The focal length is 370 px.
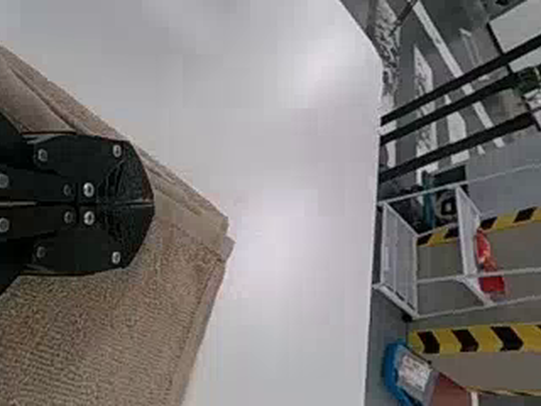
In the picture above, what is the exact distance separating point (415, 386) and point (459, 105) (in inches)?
58.13

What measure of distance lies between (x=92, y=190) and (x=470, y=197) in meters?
2.353

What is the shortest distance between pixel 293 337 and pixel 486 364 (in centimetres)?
204.3

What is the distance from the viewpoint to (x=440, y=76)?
4.235m

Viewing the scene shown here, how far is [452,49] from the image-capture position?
505.7 centimetres

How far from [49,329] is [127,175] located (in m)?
0.084

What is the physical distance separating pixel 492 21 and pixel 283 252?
7.877 metres

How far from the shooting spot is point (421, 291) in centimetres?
204.3

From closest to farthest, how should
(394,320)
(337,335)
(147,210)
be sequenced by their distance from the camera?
(147,210) → (337,335) → (394,320)

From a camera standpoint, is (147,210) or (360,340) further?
(360,340)

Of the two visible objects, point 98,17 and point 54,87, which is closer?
point 54,87

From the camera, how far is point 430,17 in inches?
185.88

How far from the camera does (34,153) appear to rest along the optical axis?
14.5 centimetres

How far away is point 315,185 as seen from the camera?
0.389m

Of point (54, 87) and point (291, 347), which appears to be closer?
point (54, 87)

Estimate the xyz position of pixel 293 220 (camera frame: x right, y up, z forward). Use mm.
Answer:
(22, -17, 347)

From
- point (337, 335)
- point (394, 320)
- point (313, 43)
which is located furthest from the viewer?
point (394, 320)

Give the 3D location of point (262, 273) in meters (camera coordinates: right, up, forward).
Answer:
(-0.006, -0.057, 0.300)

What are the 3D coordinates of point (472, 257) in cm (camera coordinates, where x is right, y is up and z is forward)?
(93.6, -25.5, 167.8)

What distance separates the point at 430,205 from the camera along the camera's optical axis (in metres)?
2.375

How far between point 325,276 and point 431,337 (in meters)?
1.844

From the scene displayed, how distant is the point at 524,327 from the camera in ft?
5.291

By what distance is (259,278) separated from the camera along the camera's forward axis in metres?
0.296
